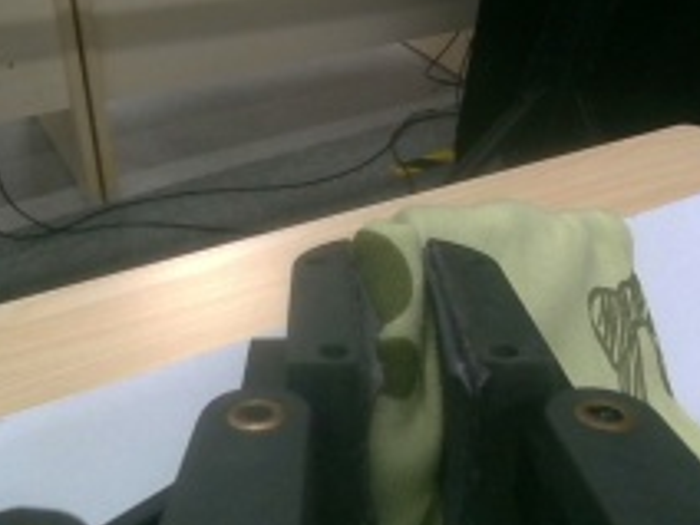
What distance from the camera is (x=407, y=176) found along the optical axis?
171.8cm

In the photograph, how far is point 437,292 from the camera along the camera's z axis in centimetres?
9.7

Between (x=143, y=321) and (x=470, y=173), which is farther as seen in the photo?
(x=470, y=173)

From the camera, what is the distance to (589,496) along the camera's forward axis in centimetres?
6.2

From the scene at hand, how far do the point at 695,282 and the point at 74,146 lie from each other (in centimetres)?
133.2

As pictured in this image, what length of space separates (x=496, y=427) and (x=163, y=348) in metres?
0.33

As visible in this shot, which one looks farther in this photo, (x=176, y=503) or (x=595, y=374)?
(x=595, y=374)

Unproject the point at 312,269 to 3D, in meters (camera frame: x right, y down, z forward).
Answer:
(-0.006, 0.001, 0.105)

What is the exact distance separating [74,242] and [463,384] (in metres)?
1.47

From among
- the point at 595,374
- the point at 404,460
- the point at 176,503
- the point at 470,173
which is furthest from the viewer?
the point at 470,173

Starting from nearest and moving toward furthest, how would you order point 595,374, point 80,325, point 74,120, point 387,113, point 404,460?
1. point 404,460
2. point 595,374
3. point 80,325
4. point 74,120
5. point 387,113

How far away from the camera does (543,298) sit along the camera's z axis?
0.441ft

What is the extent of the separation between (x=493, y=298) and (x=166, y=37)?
143.9 cm

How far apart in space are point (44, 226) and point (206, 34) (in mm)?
516

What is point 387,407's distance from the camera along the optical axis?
9.7cm

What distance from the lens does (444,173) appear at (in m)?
1.74

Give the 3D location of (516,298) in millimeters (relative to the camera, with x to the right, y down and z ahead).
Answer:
(21, 5, 93)

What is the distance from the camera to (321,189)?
1.66 meters

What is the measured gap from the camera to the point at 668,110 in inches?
53.09

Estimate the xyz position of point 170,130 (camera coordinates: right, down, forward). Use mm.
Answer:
(-455, -333, 1786)

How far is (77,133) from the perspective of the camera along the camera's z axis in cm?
142.6

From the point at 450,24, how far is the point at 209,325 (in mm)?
1595

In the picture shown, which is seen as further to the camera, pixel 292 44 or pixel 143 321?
pixel 292 44
